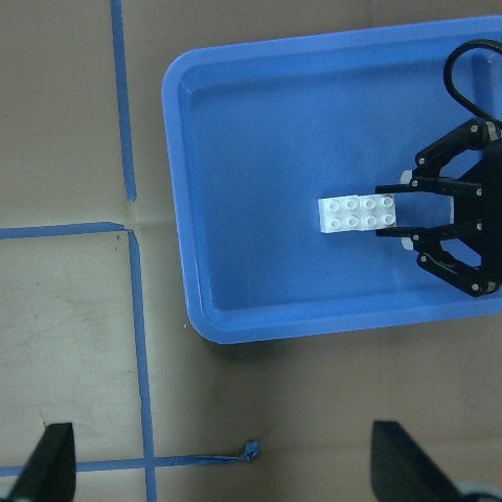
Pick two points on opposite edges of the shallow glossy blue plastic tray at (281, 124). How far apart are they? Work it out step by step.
Physical size ≈ 26.3 cm
Opposite edges: (337, 34), (371, 326)
Size in the image = √((371 − 337)² + (326 − 34)²) = 294 px
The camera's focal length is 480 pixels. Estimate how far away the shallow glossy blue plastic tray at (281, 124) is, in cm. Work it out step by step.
Distance from the camera = focal length × physical size ÷ size in the image = 480 × 26.3 ÷ 294 = 42.9 cm
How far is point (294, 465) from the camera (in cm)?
48.8
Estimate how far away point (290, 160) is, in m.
0.463
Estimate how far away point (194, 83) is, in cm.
45.0
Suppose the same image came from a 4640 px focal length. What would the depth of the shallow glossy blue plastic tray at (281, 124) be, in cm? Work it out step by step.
Distance from the camera = focal length × physical size ÷ size in the image = 4640 × 26.3 ÷ 294 = 415.1 cm
